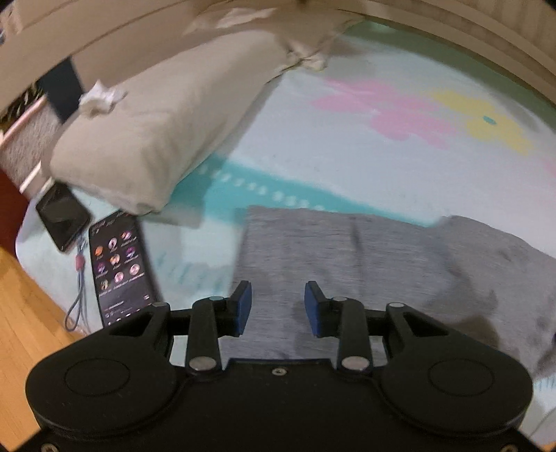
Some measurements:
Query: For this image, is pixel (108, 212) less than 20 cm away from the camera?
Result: No
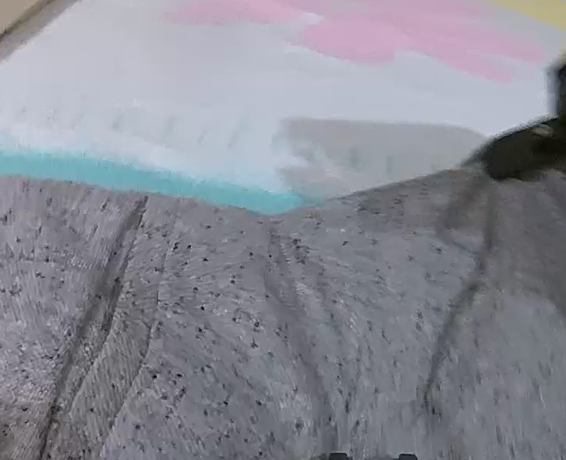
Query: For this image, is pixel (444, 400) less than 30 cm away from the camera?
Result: Yes
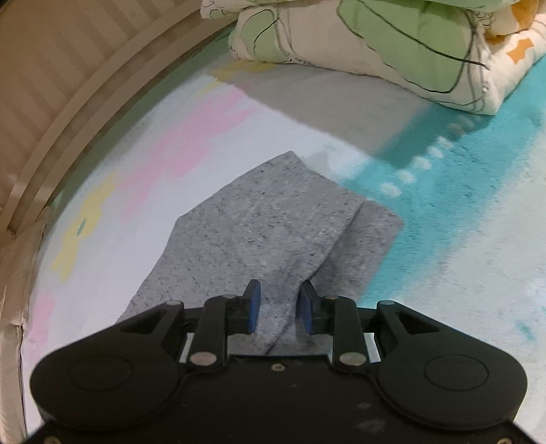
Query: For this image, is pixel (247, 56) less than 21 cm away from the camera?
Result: No
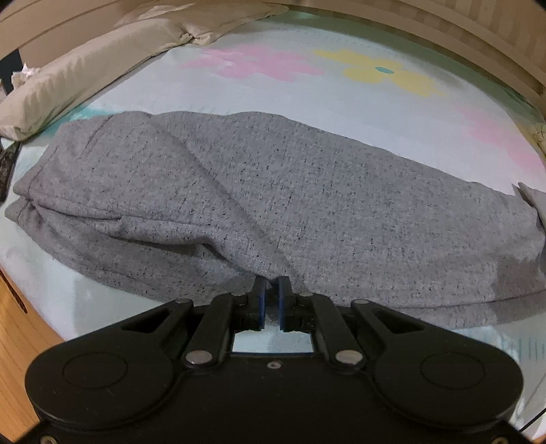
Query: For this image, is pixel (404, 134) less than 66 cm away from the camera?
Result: Yes
